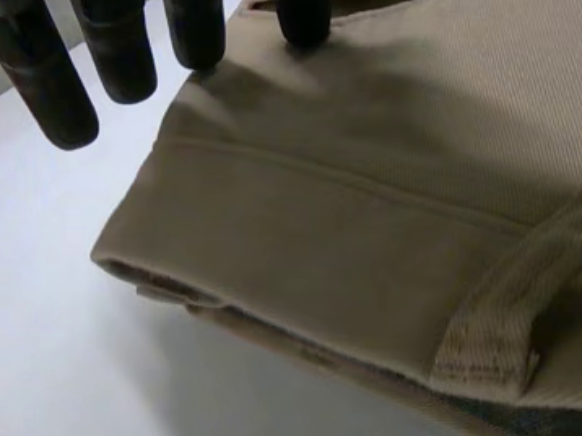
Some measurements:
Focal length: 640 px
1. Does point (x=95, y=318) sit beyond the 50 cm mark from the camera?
No.
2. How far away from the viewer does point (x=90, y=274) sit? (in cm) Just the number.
25.5
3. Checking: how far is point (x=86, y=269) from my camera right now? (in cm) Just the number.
26.0
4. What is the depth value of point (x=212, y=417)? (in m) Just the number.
0.170
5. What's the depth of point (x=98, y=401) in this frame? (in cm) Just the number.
19.1
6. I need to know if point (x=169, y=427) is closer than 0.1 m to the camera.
No.
